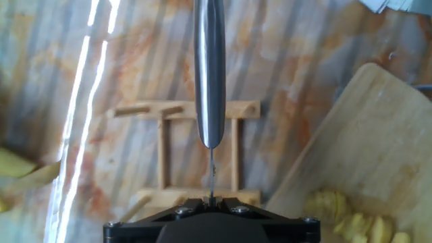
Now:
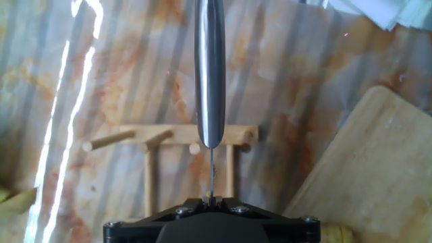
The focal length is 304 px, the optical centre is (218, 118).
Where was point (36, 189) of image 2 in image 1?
[59, 162]
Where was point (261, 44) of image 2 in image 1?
[263, 27]
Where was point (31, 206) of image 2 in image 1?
[55, 178]
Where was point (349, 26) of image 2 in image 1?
[344, 10]
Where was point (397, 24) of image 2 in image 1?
[386, 7]
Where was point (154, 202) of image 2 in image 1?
[166, 173]
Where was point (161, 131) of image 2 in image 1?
[173, 107]
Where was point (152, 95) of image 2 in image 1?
[165, 75]
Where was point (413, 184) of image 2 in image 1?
[402, 152]
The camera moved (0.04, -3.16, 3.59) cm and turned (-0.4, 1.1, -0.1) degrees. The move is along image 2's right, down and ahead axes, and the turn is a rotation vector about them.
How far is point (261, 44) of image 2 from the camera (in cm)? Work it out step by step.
Same point in image 1: (263, 27)
Lens distortion: small
With the camera's turn undone = (263, 27) rotated by (0.4, -1.1, 0.1) degrees = (257, 25)
Disparity in y = 25 - 44 = -19 px
Pixels from centre = 25 - 118 = -93 px
Depth = (focal length * move down - pixels from centre * move ahead) / disparity = (304 * (-3.16) - (-93) * 3.59) / (-19) = (-960.64 - (-333.87)) / (-19) = -626.77 / (-19) = 33.0 cm
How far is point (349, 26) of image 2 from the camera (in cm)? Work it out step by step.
Same point in image 1: (344, 10)
Lens distortion: small
With the camera's turn undone = (344, 10) rotated by (0.4, -1.1, 0.1) degrees = (338, 9)
Disparity in y = 9 - 26 = -17 px
Pixels from centre = 9 - 118 = -109 px
Depth = (focal length * move down - pixels from centre * move ahead) / disparity = (304 * (-3.16) - (-109) * 3.59) / (-17) = (-960.64 - (-391.31)) / (-17) = -569.33 / (-17) = 33.5 cm
